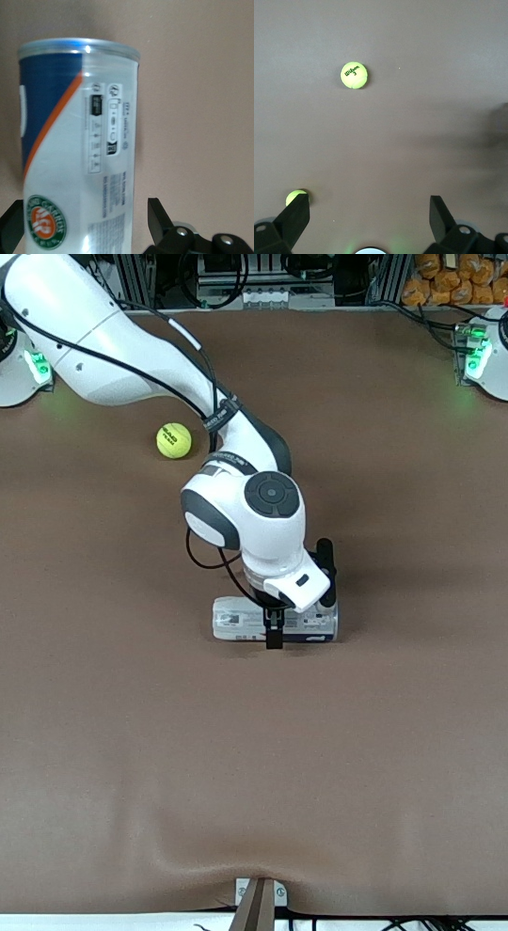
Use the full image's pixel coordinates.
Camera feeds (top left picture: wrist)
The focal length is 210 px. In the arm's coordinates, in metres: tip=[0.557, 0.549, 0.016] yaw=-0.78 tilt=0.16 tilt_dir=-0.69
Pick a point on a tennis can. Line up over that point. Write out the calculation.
Tennis can: at (78, 137)
Going straight down, the gripper lands at: (87, 202)
Offset right in the picture ~ -0.010 m
Offset up in the picture ~ 0.061 m
Picture right, in the arm's axes = (cos(yaw), sin(yaw)) = (cos(-0.78), sin(-0.78)) = (0.711, -0.703)
Picture up, in the arm's axes = (-sin(yaw), cos(yaw)) = (0.703, 0.711)
Move = offset right * picture right + offset up * picture up = -0.010 * (0.711, -0.703) + 0.061 * (0.703, 0.711) = (0.036, 0.050) m
Target = tip + move = (0.557, 0.549) + (0.036, 0.050) = (0.593, 0.599) m
Distance to move = sqrt(0.036**2 + 0.050**2) = 0.062 m
Lined up to begin with (within 0.02 m)? 0.062 >= 0.02, so no
